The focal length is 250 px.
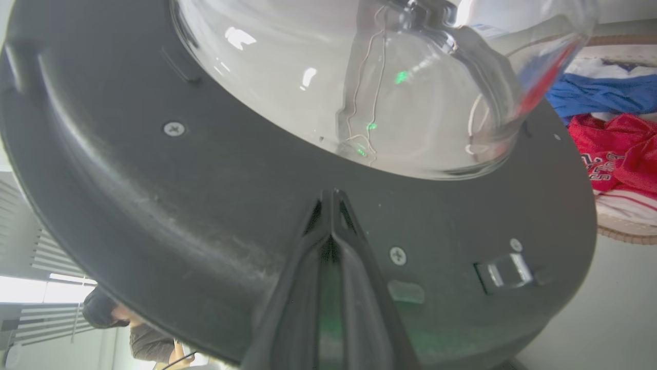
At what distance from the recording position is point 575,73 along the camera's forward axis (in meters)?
0.380

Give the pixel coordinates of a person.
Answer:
(139,336)

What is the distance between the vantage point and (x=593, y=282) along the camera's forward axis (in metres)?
0.422

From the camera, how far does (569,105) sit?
1.288 feet

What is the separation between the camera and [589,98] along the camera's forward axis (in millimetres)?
369

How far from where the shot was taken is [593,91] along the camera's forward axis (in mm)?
363

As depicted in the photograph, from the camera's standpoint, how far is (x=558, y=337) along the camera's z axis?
1.503 feet
